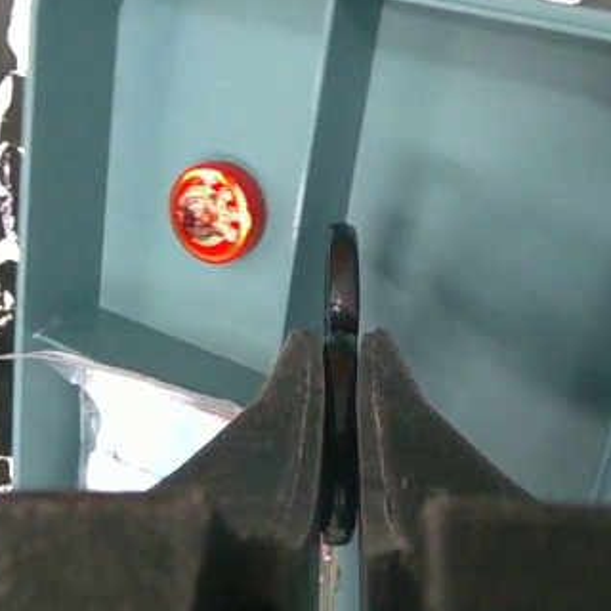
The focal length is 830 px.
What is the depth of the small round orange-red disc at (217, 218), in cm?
21.4
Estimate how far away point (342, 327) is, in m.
0.138
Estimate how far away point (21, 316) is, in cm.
22.0
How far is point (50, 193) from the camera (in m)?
0.215
